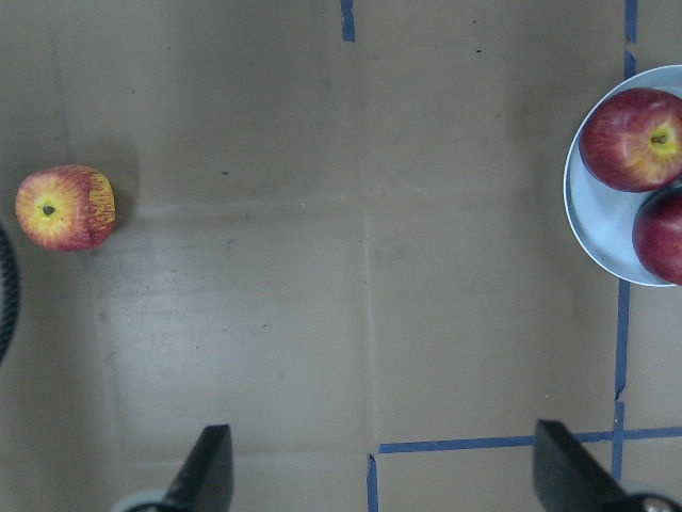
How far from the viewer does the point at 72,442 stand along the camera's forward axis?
0.472m

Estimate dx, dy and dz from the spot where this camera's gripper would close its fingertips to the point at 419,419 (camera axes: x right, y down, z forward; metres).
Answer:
(0.057, 0.098, 0.307)

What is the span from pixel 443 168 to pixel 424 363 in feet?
0.587

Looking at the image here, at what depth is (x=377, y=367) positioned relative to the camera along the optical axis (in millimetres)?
459

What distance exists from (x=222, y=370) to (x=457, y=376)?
0.721 feet

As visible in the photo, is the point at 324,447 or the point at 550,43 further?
the point at 324,447

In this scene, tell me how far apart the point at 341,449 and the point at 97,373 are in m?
0.241

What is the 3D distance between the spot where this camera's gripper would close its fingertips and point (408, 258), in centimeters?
29.1

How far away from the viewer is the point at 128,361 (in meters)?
0.458

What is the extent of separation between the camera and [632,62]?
0.413 m

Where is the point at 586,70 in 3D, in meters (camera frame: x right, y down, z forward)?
(0.202, -0.153, 0.414)

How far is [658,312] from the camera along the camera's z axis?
44.8 centimetres

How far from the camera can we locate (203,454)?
0.126 m

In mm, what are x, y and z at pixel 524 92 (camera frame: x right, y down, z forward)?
(150, -136, 417)

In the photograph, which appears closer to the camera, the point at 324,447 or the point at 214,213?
the point at 214,213

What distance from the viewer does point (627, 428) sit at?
18.41 inches

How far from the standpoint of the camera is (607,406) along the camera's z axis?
46.4 centimetres

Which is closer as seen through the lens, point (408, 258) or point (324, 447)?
point (408, 258)

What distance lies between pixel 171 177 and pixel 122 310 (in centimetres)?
13.1

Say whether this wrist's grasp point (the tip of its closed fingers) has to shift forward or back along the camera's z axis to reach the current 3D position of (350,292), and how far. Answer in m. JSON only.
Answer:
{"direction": "forward", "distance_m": 0.287}

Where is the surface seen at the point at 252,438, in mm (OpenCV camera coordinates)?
(-91, 178, 471)

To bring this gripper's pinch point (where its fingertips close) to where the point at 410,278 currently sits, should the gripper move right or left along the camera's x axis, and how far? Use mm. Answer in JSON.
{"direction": "right", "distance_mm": 46}

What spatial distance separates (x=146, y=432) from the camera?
470 mm

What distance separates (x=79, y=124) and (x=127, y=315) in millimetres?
173

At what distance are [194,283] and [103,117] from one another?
0.530 ft
